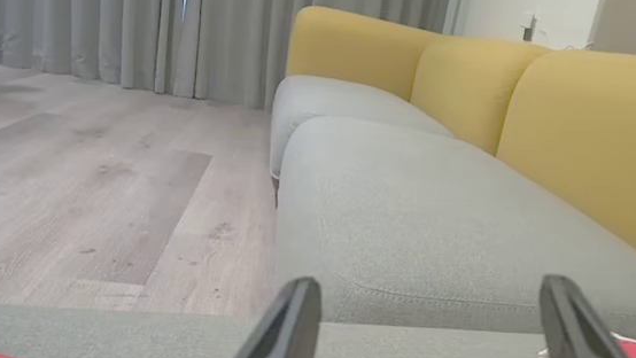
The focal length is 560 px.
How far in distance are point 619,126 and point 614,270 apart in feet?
1.571

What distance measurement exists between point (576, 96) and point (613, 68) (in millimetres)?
106

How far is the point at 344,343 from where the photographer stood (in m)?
0.392

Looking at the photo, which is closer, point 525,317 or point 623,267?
point 525,317

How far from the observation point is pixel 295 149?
1329 millimetres

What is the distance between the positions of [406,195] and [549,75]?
799 mm

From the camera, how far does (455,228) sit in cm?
72.6

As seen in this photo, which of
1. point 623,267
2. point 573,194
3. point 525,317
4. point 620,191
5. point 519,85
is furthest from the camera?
point 519,85

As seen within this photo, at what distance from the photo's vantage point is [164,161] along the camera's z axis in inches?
85.34

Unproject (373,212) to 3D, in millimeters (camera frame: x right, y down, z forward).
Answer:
(76, 47, 769)

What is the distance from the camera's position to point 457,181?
3.221ft

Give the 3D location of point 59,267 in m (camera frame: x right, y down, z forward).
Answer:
(-0.525, 0.188, 1.252)

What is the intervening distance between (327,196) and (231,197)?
3.394 feet

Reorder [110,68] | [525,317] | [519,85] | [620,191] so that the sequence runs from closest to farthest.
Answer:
[525,317] < [620,191] < [519,85] < [110,68]

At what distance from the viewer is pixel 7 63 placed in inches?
137.86

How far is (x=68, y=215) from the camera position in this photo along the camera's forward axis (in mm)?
1535

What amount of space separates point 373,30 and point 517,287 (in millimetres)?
2268

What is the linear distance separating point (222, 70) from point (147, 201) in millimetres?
1995

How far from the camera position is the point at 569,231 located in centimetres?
81.0

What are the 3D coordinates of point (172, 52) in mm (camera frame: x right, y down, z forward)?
(-809, -714, 3547)

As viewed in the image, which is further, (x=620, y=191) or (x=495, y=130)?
(x=495, y=130)

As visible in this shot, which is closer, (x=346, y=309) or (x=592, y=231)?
(x=346, y=309)

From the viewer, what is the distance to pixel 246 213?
1.727 metres
